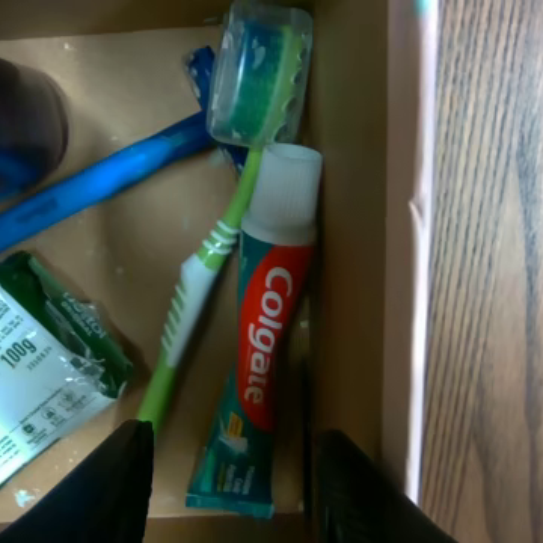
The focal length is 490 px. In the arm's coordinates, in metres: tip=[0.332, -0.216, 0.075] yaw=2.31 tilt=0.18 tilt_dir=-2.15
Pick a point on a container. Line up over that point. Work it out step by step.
Container: at (116, 249)
Spot straight below the gripper: (235, 339)
Gap right in the image ≈ -0.043 m
Gap up in the image ≈ 0.019 m
Image right, in the arm's axes = (cos(yaw), sin(yaw)) = (cos(2.31), sin(2.31)) = (-0.674, 0.739)
Image up, in the arm's axes = (-sin(yaw), cos(yaw)) = (-0.739, -0.674)
Move = gap right × image right + gap up × image up = -0.043 × (-0.674, 0.739) + 0.019 × (-0.739, -0.674) = (0.015, -0.045) m
Target = tip + move = (0.332, -0.216) + (0.015, -0.045) = (0.347, -0.261) m
Length of the move = √(0.015² + (-0.045)²) = 0.047 m
Lined up before the move (within 0.02 m)? 0.047 ≥ 0.02, so no
